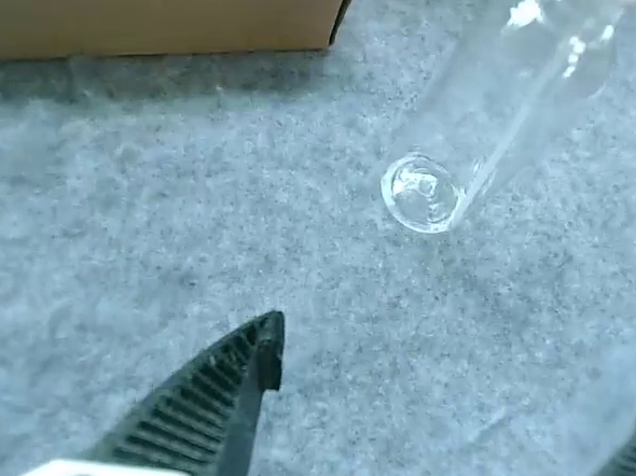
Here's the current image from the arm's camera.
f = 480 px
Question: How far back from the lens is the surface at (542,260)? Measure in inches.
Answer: 8.2

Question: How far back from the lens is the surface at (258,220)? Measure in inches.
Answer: 7.3

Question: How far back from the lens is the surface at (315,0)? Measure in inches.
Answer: 7.7

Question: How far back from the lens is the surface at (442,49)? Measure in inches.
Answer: 9.8

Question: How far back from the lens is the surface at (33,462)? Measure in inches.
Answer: 5.5

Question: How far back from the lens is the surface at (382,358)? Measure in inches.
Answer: 6.9

